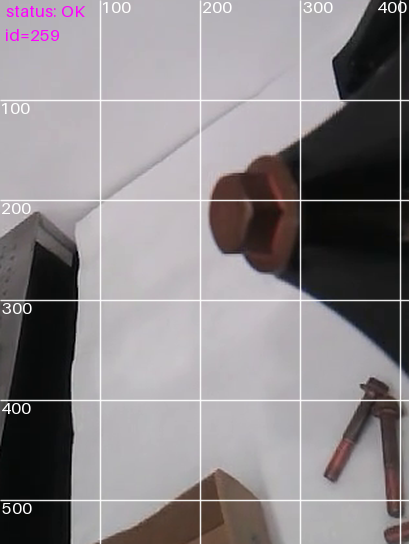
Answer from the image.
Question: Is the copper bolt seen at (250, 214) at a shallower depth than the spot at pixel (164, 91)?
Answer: Yes

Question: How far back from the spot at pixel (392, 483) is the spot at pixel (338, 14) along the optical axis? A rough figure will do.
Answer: 15 inches

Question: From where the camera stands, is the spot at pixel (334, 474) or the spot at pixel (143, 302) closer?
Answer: The spot at pixel (334, 474)

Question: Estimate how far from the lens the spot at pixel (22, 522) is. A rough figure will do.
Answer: 22 inches

